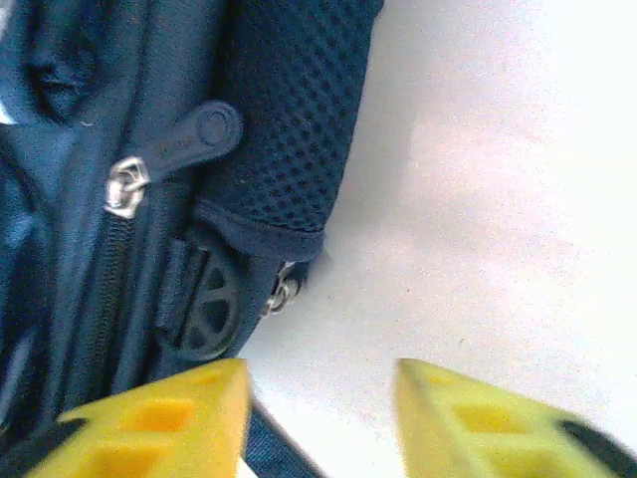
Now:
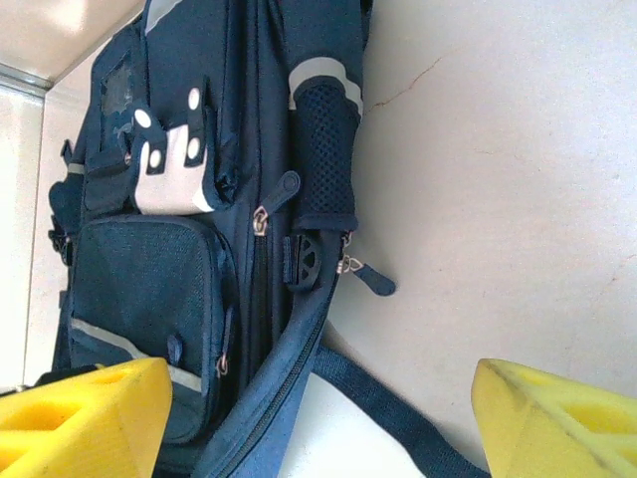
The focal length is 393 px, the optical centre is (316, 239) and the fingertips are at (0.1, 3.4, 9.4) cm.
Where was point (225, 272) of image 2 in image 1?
[24, 257]
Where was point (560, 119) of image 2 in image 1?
out of view
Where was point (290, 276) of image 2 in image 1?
[169, 319]
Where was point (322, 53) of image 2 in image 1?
out of view
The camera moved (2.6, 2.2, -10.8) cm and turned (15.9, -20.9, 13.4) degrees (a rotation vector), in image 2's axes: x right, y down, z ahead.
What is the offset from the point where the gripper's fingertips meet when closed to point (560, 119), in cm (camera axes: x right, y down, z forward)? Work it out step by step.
Match in image 1: out of view, so can't triangulate
Depth ≈ 19.4 cm
Right of the camera ≈ 12.2 cm
Down from the camera ≈ -6.0 cm
From the fingertips = (right, down, depth) − fingertips = (12.2, -6.0, 19.4) − (0.1, 3.4, 9.4) = (12.1, -9.4, 10.0) cm
Between the fingers? no
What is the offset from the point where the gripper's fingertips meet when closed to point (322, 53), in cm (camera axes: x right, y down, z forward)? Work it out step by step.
Match in image 1: out of view, so can't triangulate
Depth ≈ 20.2 cm
Right of the camera = (x − centre x) × depth / focal length = (322 − 316) × 20.2 / 393 = 0.3 cm
Down from the camera = (y − centre y) × depth / focal length = (53 − 239) × 20.2 / 393 = -9.6 cm
From the fingertips = (right, down, depth) − fingertips = (0.3, -9.6, 20.2) − (0.1, 3.4, 9.4) = (0.2, -13.0, 10.8) cm
Between the fingers? no
